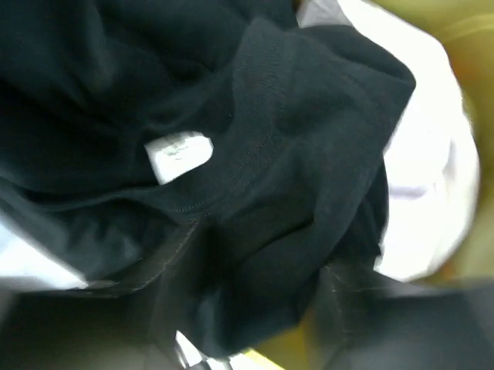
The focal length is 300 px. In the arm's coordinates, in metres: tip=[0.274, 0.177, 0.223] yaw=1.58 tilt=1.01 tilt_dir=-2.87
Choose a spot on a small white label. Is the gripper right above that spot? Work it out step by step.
Small white label: pixel (179, 156)
Where the gripper would land: (246, 227)
Offset right in the image ≈ -0.050 m
Offset up in the image ≈ 0.041 m
Image right, in the arm's axes = (cos(yaw), sin(yaw)) = (cos(1.58), sin(1.58)) = (-0.009, 1.000)
Image up, in the arm's axes = (-sin(yaw), cos(yaw)) = (-1.000, -0.009)
Move = offset right × image right + offset up × image up = -0.050 × (-0.009, 1.000) + 0.041 × (-1.000, -0.009) = (-0.041, -0.050) m
Goal = tip + move = (0.274, 0.177) + (-0.041, -0.050) = (0.233, 0.127) m
Length of the move = √((-0.041)² + (-0.050)²) = 0.065 m
Lined up (within 0.02 m)? 0.065 ≥ 0.02, so no
